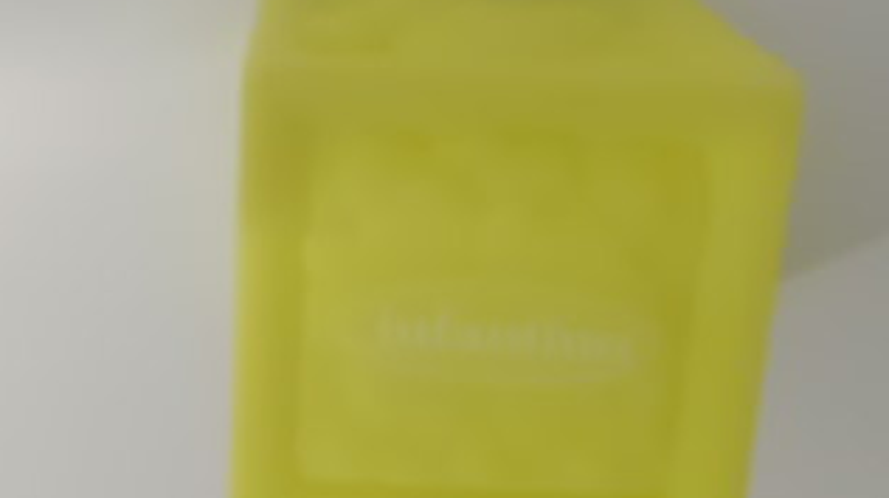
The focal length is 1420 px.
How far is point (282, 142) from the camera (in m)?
0.132
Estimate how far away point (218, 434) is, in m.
0.201
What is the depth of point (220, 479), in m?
0.203
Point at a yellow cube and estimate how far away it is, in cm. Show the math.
Position in the image: (516, 212)
Edges: (244, 263), (775, 285)
Size in pixels = sqrt((775 - 244)^2 + (285 - 263)^2) = 531 px
True size ≈ 5.0 cm
Depth = focal length * true size / size in pixels = 1420 * 5.0 / 531 = 13.4 cm
